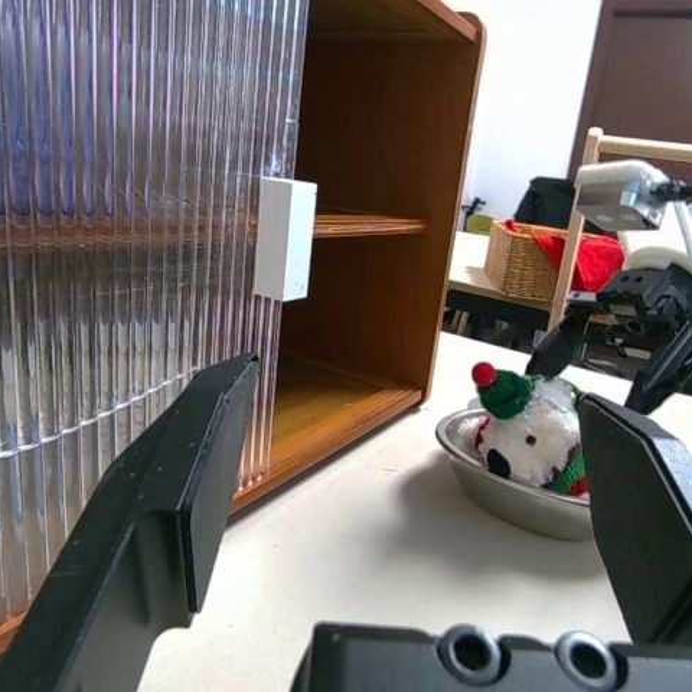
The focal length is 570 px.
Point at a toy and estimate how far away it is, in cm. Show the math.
Position in the image: (528, 446)
Edge pixels: (525, 377), (532, 486)
Size in the image = sqrt((532 - 525)^2 + (486 - 377)^2) = 109 px
Real size: about 6.8 cm
Depth = focal length * real size / size in the image = 570 * 6.8 / 109 = 35.6 cm
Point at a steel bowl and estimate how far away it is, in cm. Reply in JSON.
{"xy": [554, 515], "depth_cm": 34.7}
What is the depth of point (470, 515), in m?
0.378
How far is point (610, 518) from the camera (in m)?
0.095
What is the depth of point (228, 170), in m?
0.263
